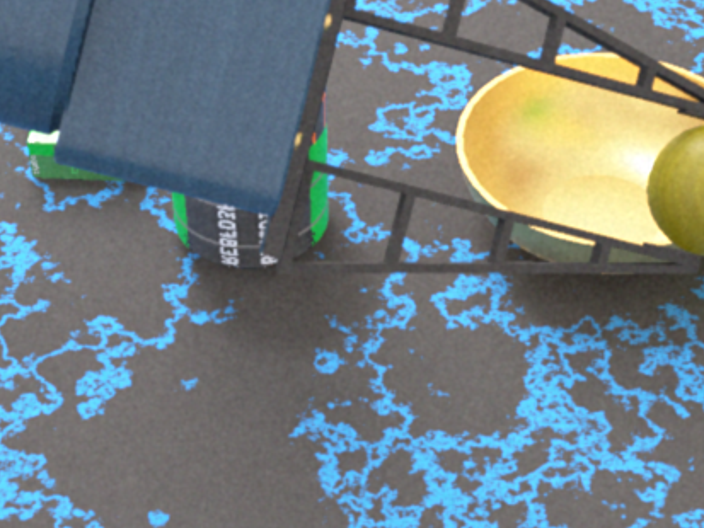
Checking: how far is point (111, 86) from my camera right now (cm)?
47.0
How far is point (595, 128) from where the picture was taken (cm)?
100.9
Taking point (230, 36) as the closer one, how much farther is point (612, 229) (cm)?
48.9
